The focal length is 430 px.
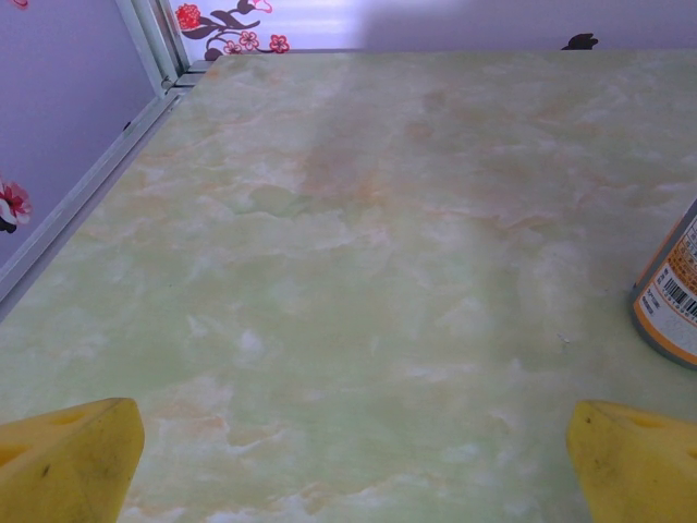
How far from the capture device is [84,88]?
1.176 feet

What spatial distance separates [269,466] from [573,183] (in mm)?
223

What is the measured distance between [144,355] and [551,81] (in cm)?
34.4

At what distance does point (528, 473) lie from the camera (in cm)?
14.9

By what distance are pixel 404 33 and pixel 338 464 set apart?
0.379 meters

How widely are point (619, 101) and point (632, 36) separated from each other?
0.110 metres

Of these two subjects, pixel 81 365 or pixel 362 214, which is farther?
pixel 362 214

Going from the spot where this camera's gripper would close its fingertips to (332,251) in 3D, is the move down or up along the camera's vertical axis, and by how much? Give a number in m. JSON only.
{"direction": "up", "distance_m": 0.035}

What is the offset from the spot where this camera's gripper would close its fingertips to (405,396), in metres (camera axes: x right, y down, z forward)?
(0.022, 0.025, 0.077)

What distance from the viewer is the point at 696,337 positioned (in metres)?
0.159

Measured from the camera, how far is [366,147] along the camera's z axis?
0.962ft

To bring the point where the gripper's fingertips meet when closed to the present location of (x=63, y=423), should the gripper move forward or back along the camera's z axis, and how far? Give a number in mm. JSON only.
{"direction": "back", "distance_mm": 17}

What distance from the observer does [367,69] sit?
0.375 meters

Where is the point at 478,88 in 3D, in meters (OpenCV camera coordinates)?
(0.102, -0.136, 0.335)

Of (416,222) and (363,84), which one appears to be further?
(363,84)

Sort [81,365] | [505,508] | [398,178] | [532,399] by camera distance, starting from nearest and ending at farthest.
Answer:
[505,508] → [532,399] → [81,365] → [398,178]

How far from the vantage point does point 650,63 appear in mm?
339

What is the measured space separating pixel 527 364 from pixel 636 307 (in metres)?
0.054

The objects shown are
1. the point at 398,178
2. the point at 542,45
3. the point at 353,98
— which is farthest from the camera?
the point at 542,45

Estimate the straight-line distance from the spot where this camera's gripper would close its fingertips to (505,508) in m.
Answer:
0.088

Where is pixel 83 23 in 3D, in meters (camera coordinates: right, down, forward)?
(-0.220, -0.197, 0.351)

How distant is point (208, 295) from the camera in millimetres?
216

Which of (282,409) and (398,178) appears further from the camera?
(398,178)

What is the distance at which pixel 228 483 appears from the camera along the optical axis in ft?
0.510

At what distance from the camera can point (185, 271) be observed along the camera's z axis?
0.229m

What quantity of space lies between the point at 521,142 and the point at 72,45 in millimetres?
357

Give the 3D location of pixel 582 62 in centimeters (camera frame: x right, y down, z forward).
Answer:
(19.4, -16.4, 35.1)
